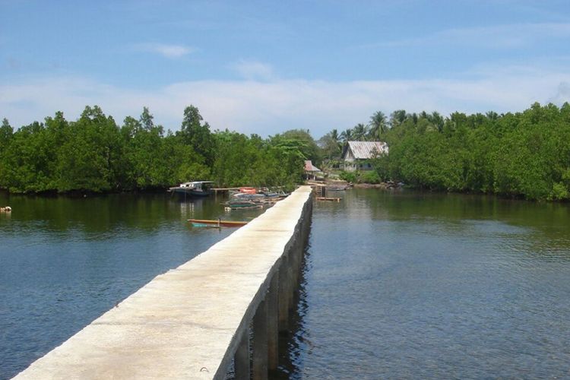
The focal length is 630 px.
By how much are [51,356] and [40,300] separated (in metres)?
17.4

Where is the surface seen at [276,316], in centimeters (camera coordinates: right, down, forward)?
(-25, 361, 1798)

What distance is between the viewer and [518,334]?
846 inches

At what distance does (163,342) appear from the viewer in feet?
34.6

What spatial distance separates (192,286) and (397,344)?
26.9 ft

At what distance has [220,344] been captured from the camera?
34.2 feet

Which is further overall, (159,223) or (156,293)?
(159,223)

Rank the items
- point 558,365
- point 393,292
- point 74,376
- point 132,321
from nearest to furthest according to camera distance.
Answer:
1. point 74,376
2. point 132,321
3. point 558,365
4. point 393,292

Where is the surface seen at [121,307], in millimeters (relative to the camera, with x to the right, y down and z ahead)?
(-3349, 2401, 12906)

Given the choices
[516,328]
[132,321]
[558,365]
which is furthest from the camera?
[516,328]

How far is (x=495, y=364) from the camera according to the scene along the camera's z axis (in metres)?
18.6

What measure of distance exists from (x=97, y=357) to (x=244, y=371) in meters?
3.92

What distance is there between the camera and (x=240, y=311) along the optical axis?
12.6 metres

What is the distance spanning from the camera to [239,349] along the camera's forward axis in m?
12.7

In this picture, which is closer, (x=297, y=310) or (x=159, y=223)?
(x=297, y=310)

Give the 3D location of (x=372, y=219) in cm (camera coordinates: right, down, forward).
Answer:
(827, 278, 5997)

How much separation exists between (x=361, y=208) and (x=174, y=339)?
63056 mm

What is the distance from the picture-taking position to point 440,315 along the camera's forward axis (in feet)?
78.3

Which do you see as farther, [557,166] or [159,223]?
[557,166]

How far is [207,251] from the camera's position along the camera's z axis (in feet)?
68.5

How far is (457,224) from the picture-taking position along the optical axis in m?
54.8

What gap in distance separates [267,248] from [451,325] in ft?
23.5

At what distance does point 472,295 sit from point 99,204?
5994 cm
